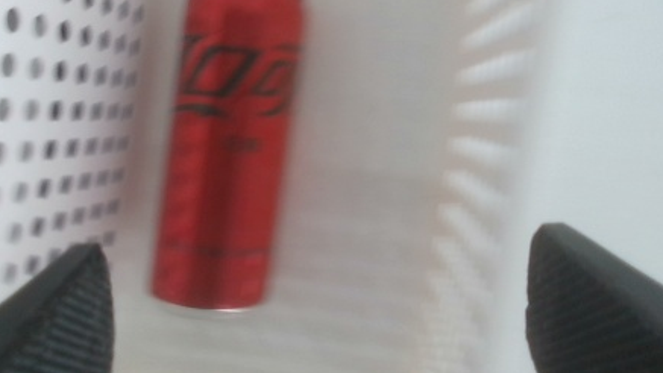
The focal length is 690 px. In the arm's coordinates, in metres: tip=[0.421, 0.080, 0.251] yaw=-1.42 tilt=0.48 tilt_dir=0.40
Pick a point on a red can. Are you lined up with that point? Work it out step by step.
Red can: pixel (246, 17)
Going straight down, the gripper lands at: (376, 209)
Offset right in the picture: about -0.041 m
Offset up in the picture: about 0.076 m
Picture right, in the arm's axes = (cos(yaw), sin(yaw)) = (cos(-1.42), sin(-1.42)) = (0.150, -0.989)
Picture up, in the arm's axes = (-sin(yaw), cos(yaw)) = (0.989, 0.150)
Move = offset right * picture right + offset up * picture up = -0.041 * (0.150, -0.989) + 0.076 * (0.989, 0.150) = (0.069, 0.052) m
Target = tip + move = (0.421, 0.080) + (0.069, 0.052) = (0.490, 0.132) m
Distance to move = sqrt(0.069^2 + 0.052^2) = 0.086 m
Lined up (within 0.02 m)? 0.086 >= 0.02, so no
